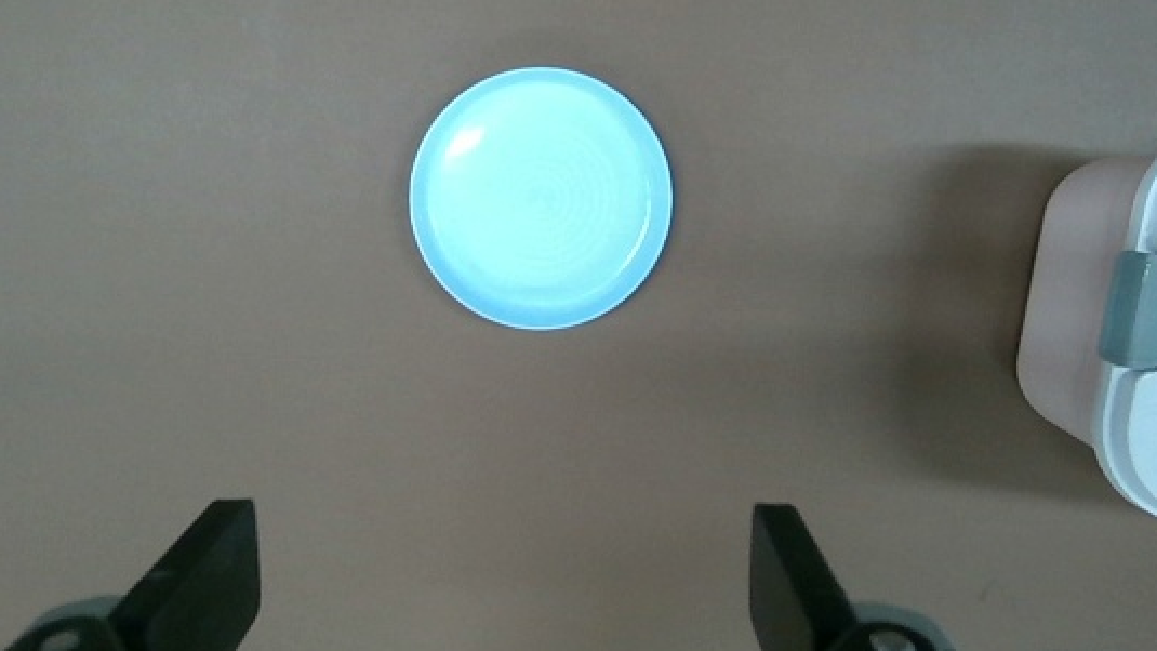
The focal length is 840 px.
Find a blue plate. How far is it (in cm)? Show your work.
Position in the image: (541, 197)
Opposite edges: (541, 68), (541, 329)
Size in the image = 329 − 68 = 261 px
True size ≈ 18.5 cm
Depth = focal length × true size / size in the image = 840 × 18.5 / 261 = 59.5 cm
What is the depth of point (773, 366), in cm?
62.2
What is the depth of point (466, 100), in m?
0.591
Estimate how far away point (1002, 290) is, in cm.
61.8
